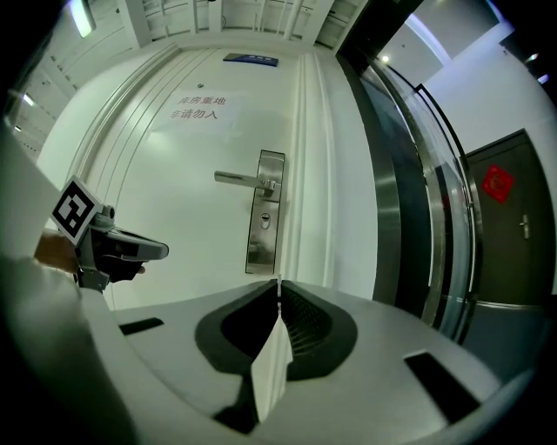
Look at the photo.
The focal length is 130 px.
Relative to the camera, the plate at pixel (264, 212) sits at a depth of 321 millimeters.
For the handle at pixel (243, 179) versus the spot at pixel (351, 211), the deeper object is the spot at pixel (351, 211).
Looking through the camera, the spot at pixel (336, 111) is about 407 millimeters away.
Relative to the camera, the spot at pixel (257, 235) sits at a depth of 311 millimeters.
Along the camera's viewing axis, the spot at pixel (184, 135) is 316 millimeters out.
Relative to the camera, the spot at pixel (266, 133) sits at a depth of 370 millimeters.
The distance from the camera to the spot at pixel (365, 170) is 388 millimeters.
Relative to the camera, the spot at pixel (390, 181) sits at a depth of 334 millimeters.
